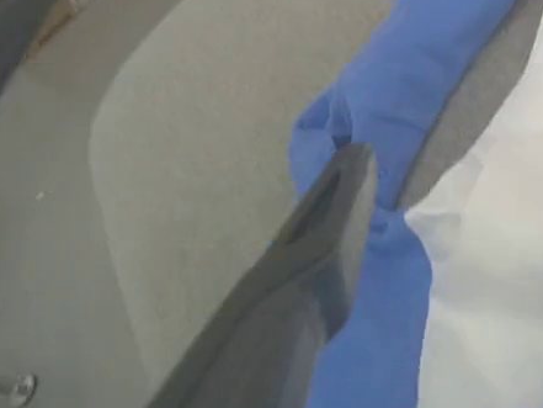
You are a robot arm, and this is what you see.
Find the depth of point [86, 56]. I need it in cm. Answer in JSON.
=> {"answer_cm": 190.3}
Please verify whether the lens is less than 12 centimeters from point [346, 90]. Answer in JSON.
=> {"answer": false}
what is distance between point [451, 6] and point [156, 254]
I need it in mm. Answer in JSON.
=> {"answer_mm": 204}
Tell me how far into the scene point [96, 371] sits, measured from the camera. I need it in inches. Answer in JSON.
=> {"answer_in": 45.8}
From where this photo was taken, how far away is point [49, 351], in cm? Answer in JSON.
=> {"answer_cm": 128.2}
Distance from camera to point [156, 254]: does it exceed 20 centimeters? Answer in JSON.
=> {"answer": true}
